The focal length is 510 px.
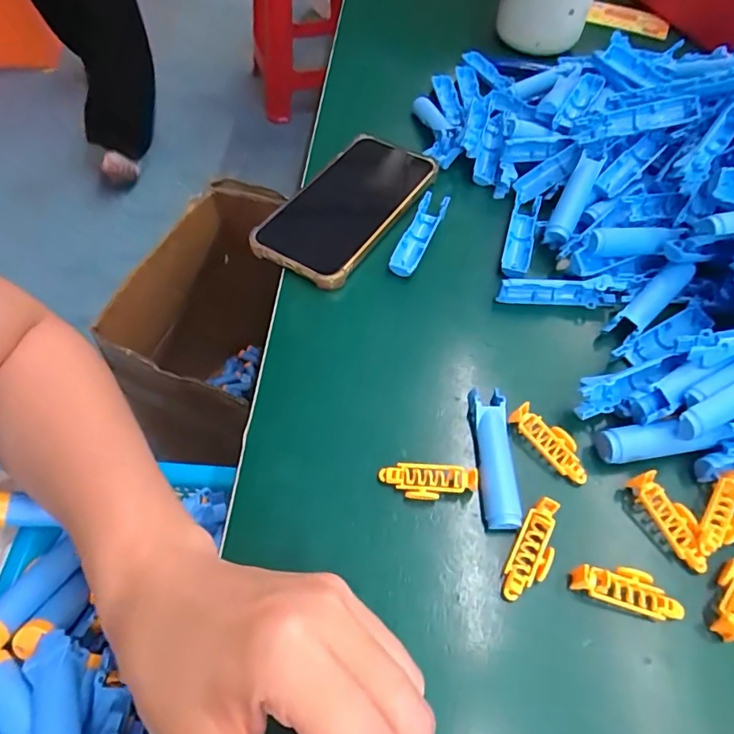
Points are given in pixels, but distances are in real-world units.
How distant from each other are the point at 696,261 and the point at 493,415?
0.576ft

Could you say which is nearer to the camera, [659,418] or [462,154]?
[659,418]

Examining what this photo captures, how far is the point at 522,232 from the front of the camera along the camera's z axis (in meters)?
0.37

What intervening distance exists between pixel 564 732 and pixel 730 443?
16.1cm

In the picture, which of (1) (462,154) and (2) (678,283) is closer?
(2) (678,283)

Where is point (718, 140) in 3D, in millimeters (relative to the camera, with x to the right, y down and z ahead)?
(235, -151, 339)

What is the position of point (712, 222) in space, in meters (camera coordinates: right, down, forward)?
(0.198, -0.083, 0.292)

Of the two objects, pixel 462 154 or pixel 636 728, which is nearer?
pixel 636 728

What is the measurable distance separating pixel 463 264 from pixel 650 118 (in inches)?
6.51

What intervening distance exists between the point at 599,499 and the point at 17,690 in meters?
0.30

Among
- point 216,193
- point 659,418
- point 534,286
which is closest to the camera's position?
point 659,418

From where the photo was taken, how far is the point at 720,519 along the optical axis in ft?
0.82

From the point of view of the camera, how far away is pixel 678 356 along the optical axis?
28.6 cm

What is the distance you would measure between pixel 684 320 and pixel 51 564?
40.3cm

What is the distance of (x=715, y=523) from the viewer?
248 millimetres

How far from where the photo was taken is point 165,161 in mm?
1720

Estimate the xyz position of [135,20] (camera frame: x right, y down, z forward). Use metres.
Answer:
(-0.689, -1.030, 1.508)

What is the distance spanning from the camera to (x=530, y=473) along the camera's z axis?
28.1 cm

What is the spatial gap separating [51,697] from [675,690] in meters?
0.28

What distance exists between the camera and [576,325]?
34.5cm

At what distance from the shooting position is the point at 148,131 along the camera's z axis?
1725mm

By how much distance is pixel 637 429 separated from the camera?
26.9cm

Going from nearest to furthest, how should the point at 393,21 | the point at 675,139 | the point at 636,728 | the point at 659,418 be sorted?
the point at 636,728
the point at 659,418
the point at 675,139
the point at 393,21
